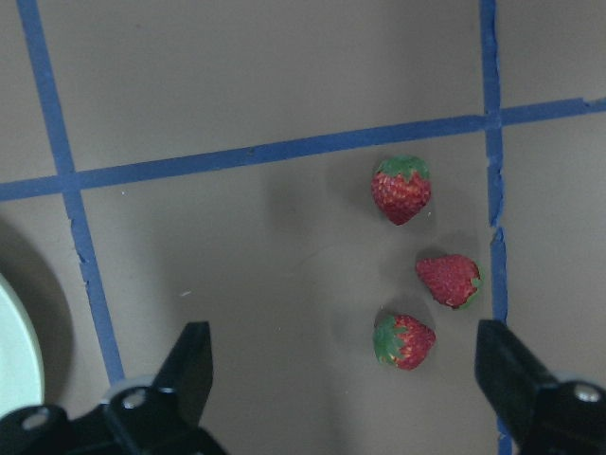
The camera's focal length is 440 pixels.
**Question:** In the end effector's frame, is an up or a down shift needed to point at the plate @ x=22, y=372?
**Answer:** down

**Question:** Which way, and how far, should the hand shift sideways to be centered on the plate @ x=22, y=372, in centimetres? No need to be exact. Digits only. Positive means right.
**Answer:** -17

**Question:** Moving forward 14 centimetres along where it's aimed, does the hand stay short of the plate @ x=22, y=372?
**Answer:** No.

